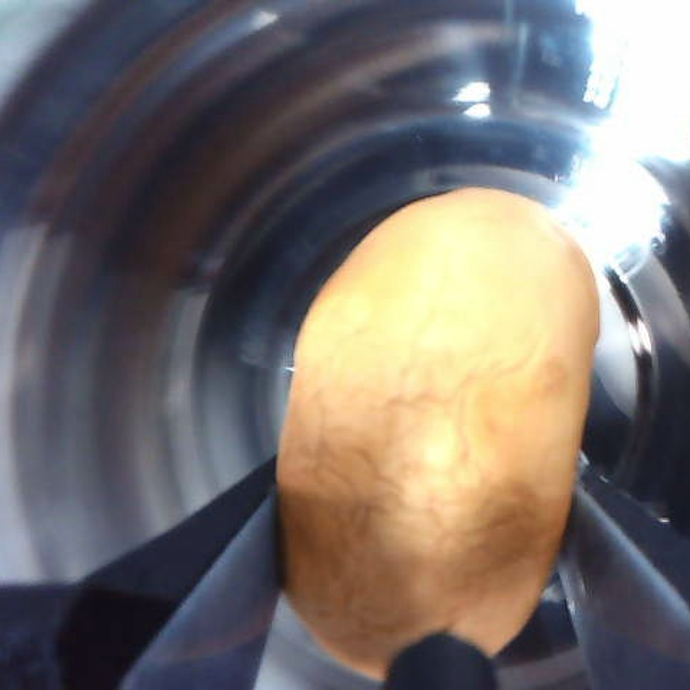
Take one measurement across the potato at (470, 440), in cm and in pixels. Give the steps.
Actual span ≈ 5.0 cm
Edges: (287, 412), (577, 457)
Span in the image = √((577 − 287)² + (457 − 412)²) = 293 px
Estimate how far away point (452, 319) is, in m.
0.10
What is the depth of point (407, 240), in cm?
11.4
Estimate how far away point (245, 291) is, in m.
0.21
